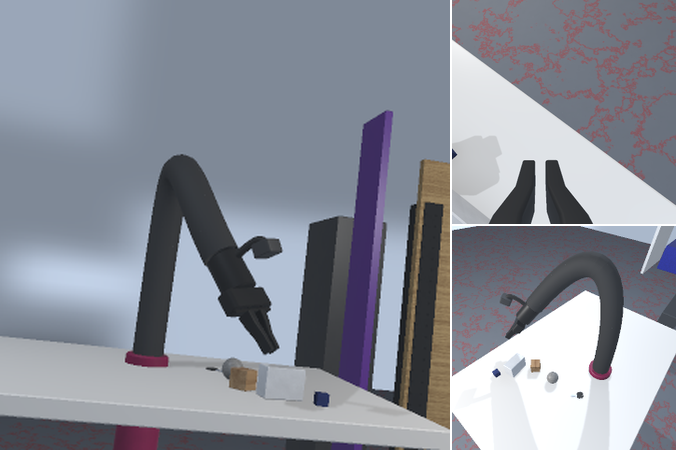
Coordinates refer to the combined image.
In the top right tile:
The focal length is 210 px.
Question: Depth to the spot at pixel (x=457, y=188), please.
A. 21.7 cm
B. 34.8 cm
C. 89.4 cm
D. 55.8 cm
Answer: A

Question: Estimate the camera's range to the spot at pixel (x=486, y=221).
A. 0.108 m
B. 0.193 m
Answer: B

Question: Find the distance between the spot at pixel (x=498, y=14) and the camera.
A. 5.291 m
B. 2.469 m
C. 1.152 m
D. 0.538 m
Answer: C

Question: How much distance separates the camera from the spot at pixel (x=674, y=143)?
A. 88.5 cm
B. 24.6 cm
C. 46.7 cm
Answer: A

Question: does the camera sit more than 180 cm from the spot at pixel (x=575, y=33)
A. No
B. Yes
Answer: A

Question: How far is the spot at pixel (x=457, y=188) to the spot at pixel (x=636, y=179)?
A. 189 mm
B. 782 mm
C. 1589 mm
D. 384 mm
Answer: A

